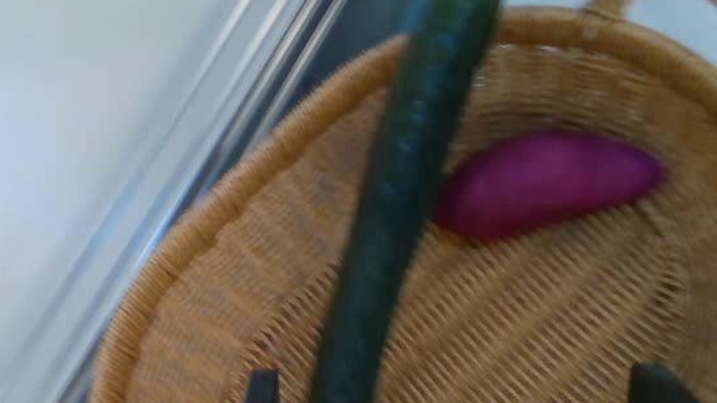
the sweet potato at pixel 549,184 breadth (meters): 0.049
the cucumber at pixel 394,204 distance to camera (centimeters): 38.5
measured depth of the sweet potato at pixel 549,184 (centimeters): 38.9
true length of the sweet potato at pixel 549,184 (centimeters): 10.5
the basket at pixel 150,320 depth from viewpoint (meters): 0.433
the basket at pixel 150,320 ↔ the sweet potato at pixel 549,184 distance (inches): 8.8
